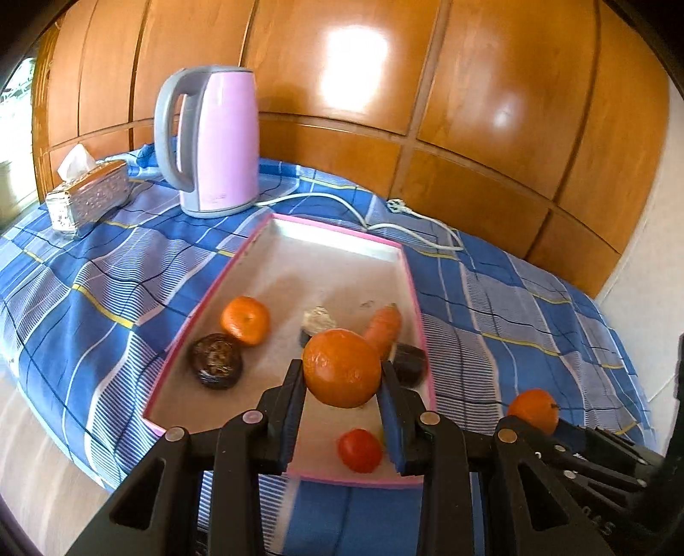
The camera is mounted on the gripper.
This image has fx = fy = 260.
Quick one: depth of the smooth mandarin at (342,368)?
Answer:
10.1 centimetres
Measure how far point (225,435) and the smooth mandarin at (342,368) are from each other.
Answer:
5.2 centimetres
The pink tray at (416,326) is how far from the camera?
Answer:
23.6 centimetres
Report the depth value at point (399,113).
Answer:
41.7 centimetres
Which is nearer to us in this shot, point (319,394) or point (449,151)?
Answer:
Point (319,394)
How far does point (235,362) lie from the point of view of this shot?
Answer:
17.4 centimetres
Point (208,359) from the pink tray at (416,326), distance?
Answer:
17.9 centimetres
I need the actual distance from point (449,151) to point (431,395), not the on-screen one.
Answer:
49.2 centimetres
